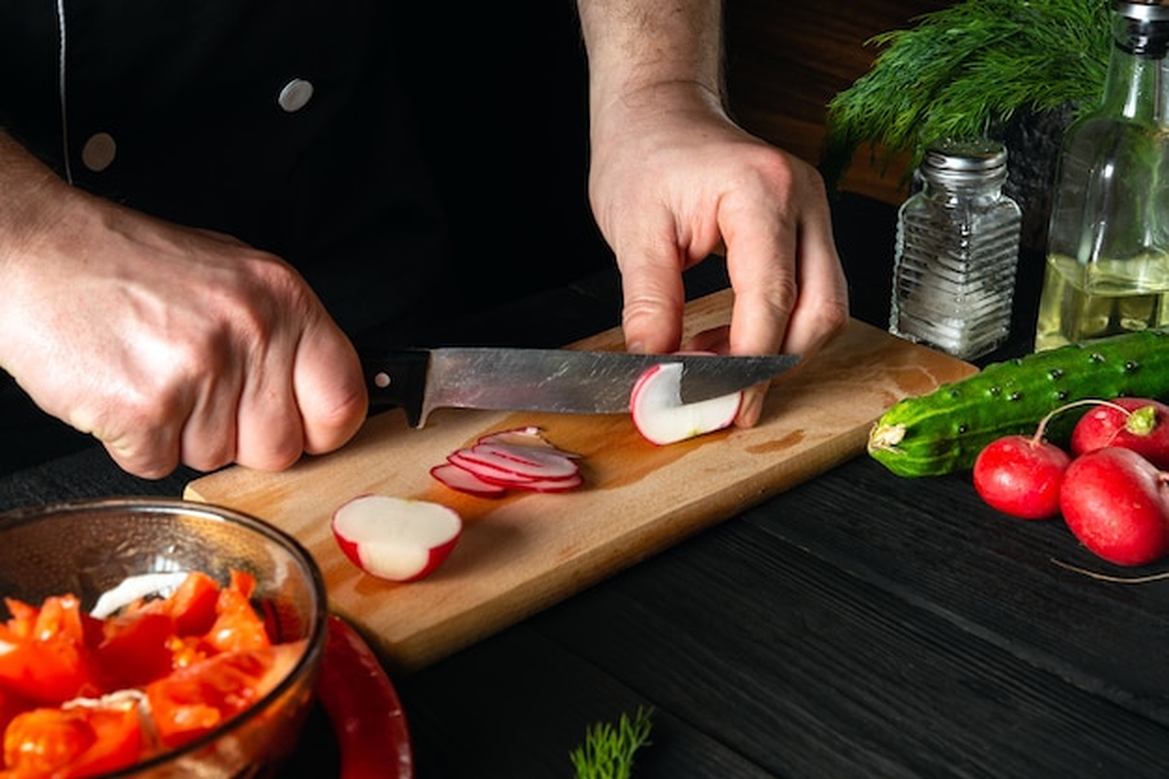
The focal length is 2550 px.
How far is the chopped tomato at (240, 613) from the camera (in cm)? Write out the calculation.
Endpoints: (237, 572), (237, 651)
Real size: about 2.3 cm
Size in pixels = 651 - 572 = 79 px
Distance = focal length * real size / size in pixels = 2550 * 2.3 / 79 = 74.2 cm
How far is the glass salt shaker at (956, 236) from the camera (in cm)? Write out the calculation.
Endpoints: (983, 139), (962, 360)
Real size: about 9.0 cm
Size in pixels = sqrt((983 - 962)^2 + (360 - 139)^2) = 222 px
Distance = focal length * real size / size in pixels = 2550 * 9.0 / 222 = 103.4 cm
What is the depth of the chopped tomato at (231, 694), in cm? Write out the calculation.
Endpoints: (151, 721), (305, 646)
Real size: about 4.8 cm
Size in pixels = sqrt((305 - 151)^2 + (721 - 646)^2) = 171 px
Distance = focal length * real size / size in pixels = 2550 * 4.8 / 171 = 71.6 cm
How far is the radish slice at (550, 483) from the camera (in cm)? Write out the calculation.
Endpoints: (519, 489), (583, 480)
Real size: about 2.3 cm
Size in pixels = sqrt((583 - 519)^2 + (489 - 480)^2) = 65 px
Distance = focal length * real size / size in pixels = 2550 * 2.3 / 65 = 90.2 cm
